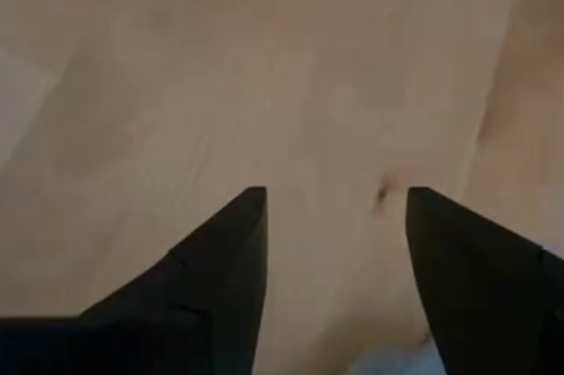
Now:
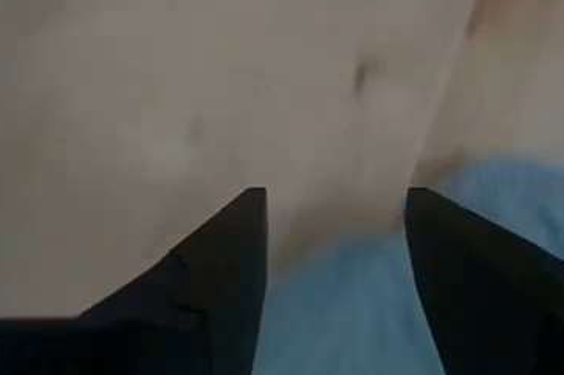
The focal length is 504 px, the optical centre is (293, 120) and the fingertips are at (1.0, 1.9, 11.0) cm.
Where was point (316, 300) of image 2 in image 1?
out of view
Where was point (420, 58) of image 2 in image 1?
[436, 171]
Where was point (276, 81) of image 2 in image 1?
[303, 202]
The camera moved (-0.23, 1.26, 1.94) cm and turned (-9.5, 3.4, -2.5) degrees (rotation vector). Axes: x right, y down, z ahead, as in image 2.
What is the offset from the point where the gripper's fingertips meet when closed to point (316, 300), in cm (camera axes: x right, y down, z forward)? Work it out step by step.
In image 1: out of view, so can't triangulate
Depth ≈ 17.8 cm
Right of the camera = (x - centre x) · depth / focal length = (316 - 293) · 17.8 / 504 = 0.8 cm
Down from the camera = (y - centre y) · depth / focal length = (300 - 120) · 17.8 / 504 = 6.4 cm
Offset = (right, down, depth) - fingertips = (0.8, 6.4, 17.8) - (1.0, 1.9, 11.0) = (-0.2, 4.5, 6.8) cm
If I closed now, would that point be between the fingertips? no
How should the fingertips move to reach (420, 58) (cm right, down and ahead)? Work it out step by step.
In image 1: (436, 171)
Lens distortion: small
Without the rotation = (436, 171) rotated by (9.5, -3.4, 2.5) degrees = (403, 93)
Disparity in y = 93 - 58 = 35 px
Pixels from centre = 93 - 120 = -27 px
Depth = (focal length · move down - pixels from centre · move ahead) / disparity = (504 · 1.26 - (-27) · 1.94) / 35 = (635.04 - (-52.38)) / 35 = 687.42 / 35 = 19.6 cm
Right of the camera = (x - centre x) · depth / focal length = (420 - 293) · 19.6 / 504 = 4.9 cm
Down from the camera = (y - centre y) · depth / focal length = (58 - 120) · 19.6 / 504 = -2.4 cm
Offset = (right, down, depth) - fingertips = (4.9, -2.4, 19.6) - (1.0, 1.9, 11.0) = (3.9, -4.3, 8.6) cm
If I closed now, would that point be between the fingertips? no
